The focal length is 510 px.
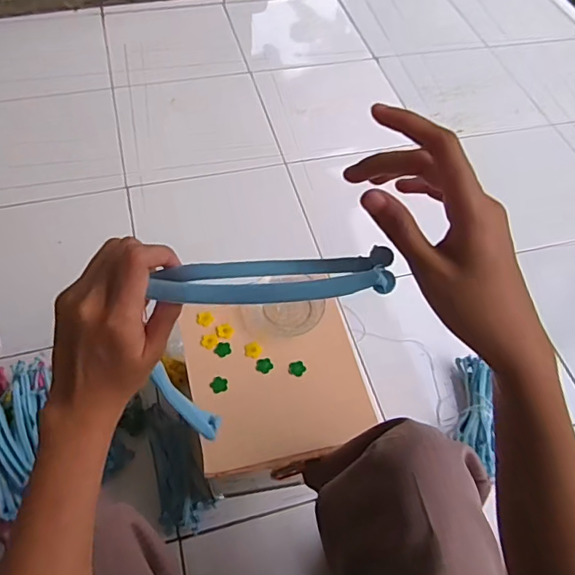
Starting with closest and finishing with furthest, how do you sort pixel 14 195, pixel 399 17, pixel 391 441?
pixel 391 441 < pixel 14 195 < pixel 399 17

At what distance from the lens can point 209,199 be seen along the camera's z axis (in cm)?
121.0

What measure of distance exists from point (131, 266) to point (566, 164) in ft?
4.595

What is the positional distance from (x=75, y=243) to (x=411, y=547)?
942mm

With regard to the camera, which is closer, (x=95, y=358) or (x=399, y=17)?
(x=95, y=358)

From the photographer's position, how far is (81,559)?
1.041 feet

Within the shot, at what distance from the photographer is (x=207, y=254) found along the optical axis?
48.04 inches

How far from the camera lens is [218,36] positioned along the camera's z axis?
1477mm

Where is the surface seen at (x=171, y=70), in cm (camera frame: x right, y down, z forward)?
(-31.7, -59.1, 138.6)

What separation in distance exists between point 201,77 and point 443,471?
1.251 meters

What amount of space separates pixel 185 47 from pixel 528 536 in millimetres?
1468

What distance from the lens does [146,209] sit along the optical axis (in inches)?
45.83

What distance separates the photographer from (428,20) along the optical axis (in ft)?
5.349

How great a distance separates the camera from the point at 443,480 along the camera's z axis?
463mm

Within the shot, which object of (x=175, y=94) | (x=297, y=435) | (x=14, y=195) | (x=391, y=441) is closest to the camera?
(x=391, y=441)

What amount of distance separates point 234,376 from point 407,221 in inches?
19.20

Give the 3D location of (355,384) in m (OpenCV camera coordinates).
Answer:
(0.094, 0.134, 0.699)

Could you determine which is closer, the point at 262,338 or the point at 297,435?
the point at 297,435

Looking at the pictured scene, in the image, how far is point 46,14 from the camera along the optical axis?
152.5cm

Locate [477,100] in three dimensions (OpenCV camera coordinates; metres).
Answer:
(0.526, -0.518, 1.403)

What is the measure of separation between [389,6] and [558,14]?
57.3cm

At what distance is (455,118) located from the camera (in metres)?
1.409

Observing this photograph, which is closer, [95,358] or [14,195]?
[95,358]
